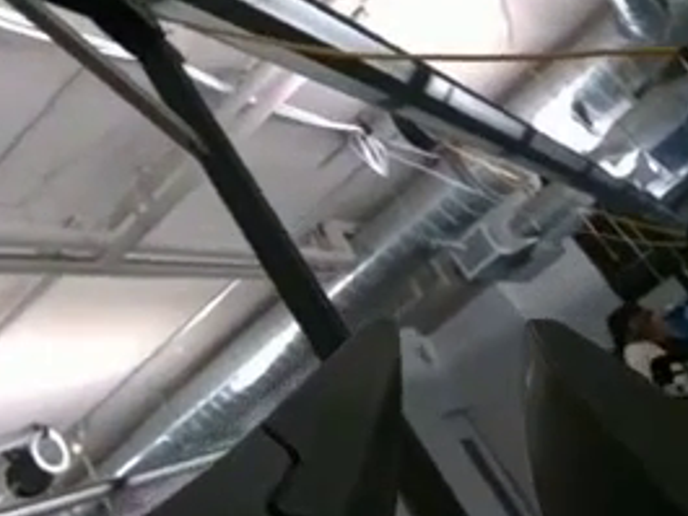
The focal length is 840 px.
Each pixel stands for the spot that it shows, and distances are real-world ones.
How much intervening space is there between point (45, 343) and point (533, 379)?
4547 millimetres

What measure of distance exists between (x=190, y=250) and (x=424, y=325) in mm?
1784

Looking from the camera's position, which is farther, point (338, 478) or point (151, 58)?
point (151, 58)

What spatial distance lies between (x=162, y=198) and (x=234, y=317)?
1.707 m

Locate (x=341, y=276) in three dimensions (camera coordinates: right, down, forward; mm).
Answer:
(-8, 103, 4945)

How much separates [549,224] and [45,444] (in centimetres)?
333.1

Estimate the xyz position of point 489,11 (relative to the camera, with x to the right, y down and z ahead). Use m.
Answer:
(0.686, -1.160, 3.867)

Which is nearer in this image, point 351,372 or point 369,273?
point 351,372

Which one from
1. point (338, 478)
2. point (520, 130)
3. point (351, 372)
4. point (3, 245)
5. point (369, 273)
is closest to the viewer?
point (338, 478)

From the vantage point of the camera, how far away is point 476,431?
17.486 ft

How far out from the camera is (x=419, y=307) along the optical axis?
5310 mm

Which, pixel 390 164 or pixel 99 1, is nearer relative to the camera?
pixel 99 1

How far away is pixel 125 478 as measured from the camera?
536.0cm

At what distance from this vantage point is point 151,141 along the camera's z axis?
11.519 ft

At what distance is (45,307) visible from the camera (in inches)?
161.93

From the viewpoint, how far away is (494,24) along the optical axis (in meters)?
3.994

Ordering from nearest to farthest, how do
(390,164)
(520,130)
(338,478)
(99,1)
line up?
(338,478)
(99,1)
(520,130)
(390,164)

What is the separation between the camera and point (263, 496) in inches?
2.51

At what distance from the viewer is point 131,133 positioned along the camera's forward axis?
11.161 feet

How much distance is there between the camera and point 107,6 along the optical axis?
0.996 m

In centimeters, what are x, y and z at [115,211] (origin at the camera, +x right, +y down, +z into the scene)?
(-99.8, -20.8, 375.5)

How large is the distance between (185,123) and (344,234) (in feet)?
13.348

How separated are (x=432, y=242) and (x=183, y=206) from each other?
74.59 inches
